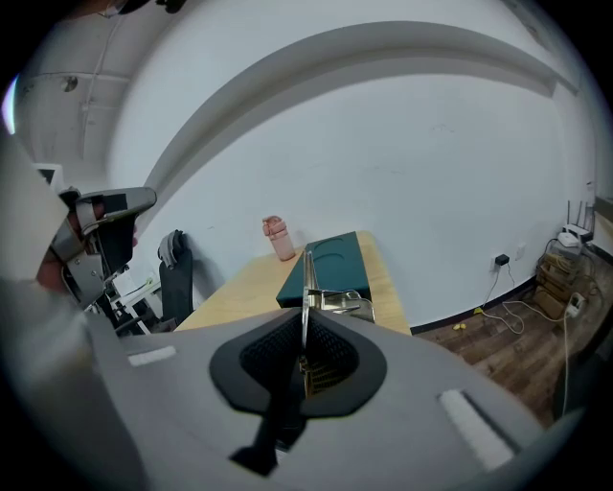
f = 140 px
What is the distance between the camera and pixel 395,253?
I'd estimate 567 millimeters.

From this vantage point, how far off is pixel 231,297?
Depth: 425 millimeters.

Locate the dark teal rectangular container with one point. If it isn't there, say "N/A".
329,265

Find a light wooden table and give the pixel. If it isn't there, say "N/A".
239,287

